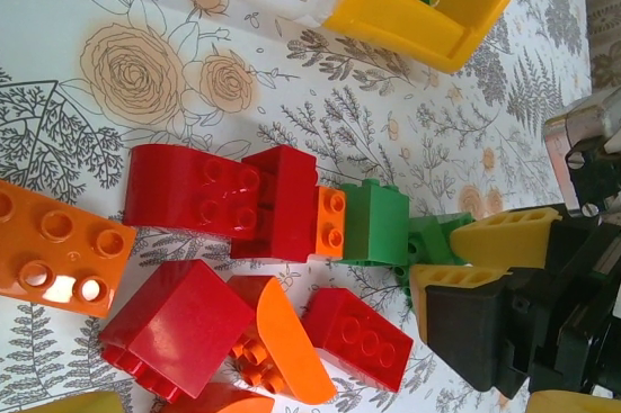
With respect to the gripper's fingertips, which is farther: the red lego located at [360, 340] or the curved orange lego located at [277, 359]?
The red lego.

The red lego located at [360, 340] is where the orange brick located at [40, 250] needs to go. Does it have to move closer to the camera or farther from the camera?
Farther.

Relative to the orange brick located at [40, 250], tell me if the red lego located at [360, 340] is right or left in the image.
Right.

